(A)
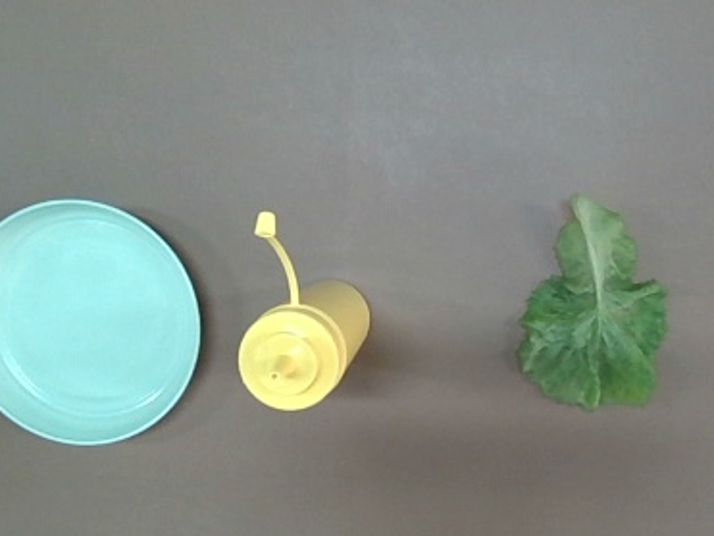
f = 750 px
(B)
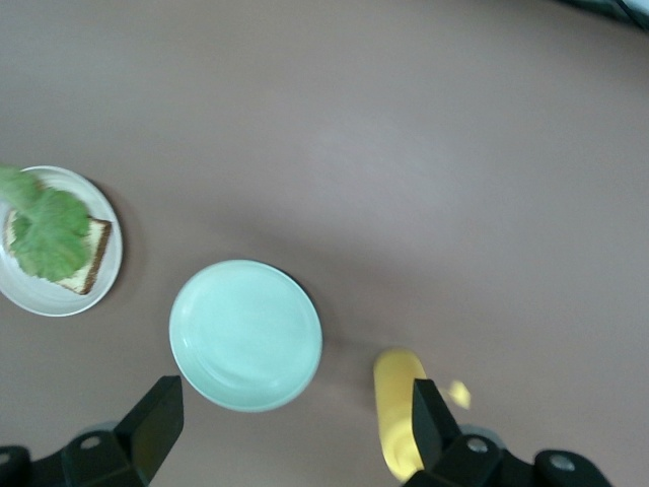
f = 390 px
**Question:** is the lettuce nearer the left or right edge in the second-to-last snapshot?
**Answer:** right

